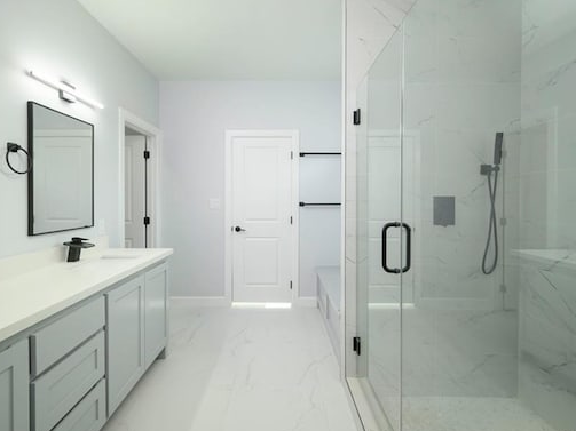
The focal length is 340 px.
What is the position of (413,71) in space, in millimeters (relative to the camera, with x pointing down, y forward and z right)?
(-593, 1401, 511)

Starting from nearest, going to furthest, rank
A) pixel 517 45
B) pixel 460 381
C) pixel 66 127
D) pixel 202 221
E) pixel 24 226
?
pixel 517 45, pixel 460 381, pixel 24 226, pixel 66 127, pixel 202 221

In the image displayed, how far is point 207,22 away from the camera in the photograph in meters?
2.53

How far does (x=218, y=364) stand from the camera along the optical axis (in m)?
2.54

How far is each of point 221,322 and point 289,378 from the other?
1.24m

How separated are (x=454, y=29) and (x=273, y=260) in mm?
3153

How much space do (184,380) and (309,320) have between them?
153 cm

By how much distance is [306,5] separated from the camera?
7.70 feet

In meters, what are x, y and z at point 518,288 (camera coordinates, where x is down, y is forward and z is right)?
(0.19, 0.94, 0.60)

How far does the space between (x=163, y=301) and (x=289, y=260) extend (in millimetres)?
1769

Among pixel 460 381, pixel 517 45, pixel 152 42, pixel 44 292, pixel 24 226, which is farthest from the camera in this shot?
pixel 152 42

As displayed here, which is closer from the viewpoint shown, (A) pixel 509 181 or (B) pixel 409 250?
(A) pixel 509 181

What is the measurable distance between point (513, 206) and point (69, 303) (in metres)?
1.58

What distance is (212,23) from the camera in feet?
8.38

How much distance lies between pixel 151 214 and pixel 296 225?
165 centimetres

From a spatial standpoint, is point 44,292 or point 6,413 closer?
point 6,413

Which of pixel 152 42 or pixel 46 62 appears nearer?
pixel 46 62

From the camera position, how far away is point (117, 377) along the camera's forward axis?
1.78 metres

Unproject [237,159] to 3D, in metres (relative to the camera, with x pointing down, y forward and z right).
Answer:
(-0.66, 3.91, -0.60)

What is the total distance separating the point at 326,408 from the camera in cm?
206

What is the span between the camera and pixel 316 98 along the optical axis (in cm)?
392

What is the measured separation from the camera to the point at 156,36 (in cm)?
272

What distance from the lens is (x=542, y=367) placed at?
3.02 ft
